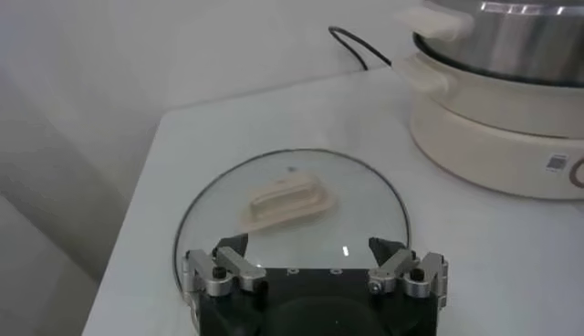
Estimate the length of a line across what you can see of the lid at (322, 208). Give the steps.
Actual size ≈ 27.9 cm
Opposite edges: (189, 209), (404, 208)
Size in the image = sqrt((404 - 189)^2 + (209 - 208)^2) = 215 px
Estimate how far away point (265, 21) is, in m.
0.575
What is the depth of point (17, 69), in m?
0.546
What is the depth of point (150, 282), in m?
0.337
